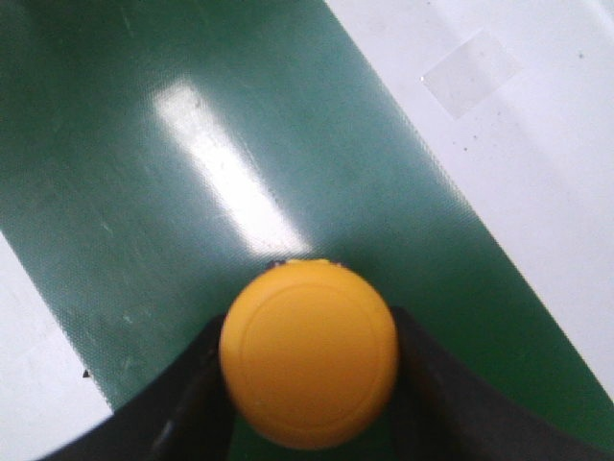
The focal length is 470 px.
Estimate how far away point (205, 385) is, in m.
0.084
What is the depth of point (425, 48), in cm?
26.0
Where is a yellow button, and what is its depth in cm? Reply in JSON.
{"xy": [310, 352], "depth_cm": 9.3}
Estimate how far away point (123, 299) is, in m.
0.169
